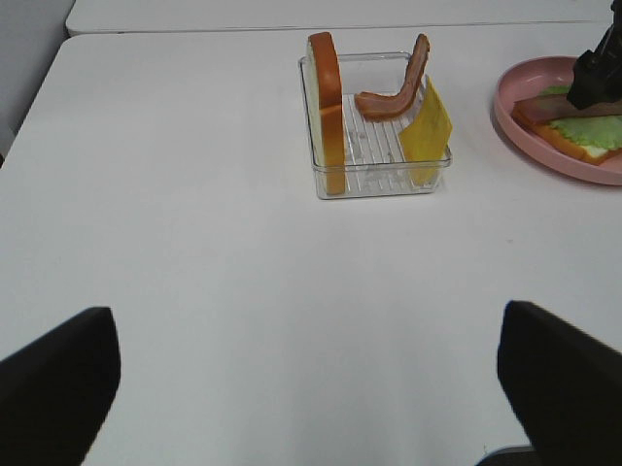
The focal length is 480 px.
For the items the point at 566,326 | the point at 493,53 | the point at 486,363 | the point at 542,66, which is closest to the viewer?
the point at 566,326

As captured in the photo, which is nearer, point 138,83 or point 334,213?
point 334,213

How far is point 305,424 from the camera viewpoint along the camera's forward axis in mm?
344

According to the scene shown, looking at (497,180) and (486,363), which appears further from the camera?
(497,180)

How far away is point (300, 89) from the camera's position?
60.5 centimetres

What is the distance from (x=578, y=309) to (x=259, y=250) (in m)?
0.28

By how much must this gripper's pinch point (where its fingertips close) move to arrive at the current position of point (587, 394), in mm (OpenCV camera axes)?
(51, 2, -32)

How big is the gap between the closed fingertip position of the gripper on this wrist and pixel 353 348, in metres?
0.27

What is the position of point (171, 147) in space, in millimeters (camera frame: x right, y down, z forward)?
(-152, -72, 533)

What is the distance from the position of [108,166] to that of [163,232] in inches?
4.54

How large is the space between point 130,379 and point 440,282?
26.5 centimetres

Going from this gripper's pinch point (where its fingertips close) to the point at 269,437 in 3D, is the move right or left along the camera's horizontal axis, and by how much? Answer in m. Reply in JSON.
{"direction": "left", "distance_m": 0.027}

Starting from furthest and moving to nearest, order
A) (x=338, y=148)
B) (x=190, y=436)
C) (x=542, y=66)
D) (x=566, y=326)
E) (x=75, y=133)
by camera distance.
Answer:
(x=542, y=66), (x=75, y=133), (x=338, y=148), (x=190, y=436), (x=566, y=326)

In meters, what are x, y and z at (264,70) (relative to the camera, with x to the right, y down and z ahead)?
(-0.058, -0.186, 0.631)

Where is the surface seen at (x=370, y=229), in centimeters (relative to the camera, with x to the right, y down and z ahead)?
(5.9, 1.7, 46.1)

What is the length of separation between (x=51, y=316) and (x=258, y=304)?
167 millimetres

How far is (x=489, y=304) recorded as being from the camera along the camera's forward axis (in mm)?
410

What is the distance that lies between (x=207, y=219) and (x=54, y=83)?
30.9cm

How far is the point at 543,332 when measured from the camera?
0.334ft

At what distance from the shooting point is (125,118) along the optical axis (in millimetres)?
562

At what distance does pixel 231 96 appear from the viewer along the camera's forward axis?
594 millimetres

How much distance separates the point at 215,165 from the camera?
0.51m

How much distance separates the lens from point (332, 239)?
0.45 meters

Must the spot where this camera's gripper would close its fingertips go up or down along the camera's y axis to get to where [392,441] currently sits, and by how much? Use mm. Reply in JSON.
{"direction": "down", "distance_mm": 129}

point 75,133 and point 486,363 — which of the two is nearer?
point 486,363

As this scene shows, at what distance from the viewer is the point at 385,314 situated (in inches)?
15.84

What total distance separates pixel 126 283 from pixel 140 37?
410 mm
